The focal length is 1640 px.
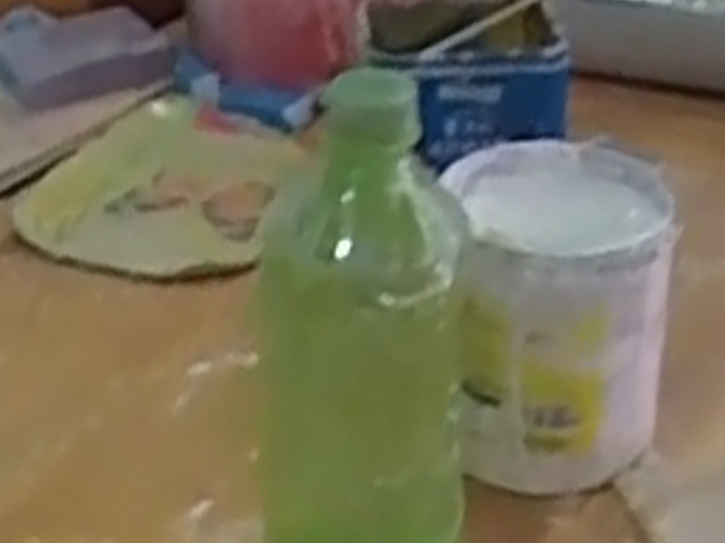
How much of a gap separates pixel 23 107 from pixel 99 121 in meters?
0.05

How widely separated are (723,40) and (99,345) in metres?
0.43

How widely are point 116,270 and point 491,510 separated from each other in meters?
0.26

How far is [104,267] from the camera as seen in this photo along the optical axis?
0.85 m

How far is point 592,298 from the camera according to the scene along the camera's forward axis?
0.65 meters

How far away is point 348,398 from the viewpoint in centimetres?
57.9

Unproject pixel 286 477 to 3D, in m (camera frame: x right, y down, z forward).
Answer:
(-0.028, 0.076, 0.605)

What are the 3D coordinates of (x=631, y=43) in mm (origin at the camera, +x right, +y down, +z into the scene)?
(166, -141, 1019)

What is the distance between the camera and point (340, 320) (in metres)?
0.56

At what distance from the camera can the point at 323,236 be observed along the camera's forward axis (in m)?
0.57

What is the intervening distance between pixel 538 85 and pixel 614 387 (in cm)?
19.6

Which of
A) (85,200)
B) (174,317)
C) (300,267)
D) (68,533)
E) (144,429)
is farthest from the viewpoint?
(85,200)

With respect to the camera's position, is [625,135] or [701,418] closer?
[701,418]

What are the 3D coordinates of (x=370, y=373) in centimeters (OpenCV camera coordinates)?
(0.3, 3.5, 57.2)

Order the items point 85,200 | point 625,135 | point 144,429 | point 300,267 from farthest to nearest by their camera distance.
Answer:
1. point 625,135
2. point 85,200
3. point 144,429
4. point 300,267

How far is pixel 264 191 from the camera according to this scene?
913mm

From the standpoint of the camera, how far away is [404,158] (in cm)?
56.0

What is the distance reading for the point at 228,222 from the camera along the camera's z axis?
0.90m

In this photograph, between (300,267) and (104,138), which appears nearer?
(300,267)

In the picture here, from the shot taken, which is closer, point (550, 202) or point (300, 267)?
point (300, 267)

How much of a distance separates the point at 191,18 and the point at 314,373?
0.50 meters

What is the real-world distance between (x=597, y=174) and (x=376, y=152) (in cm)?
18.4

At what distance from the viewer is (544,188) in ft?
2.34
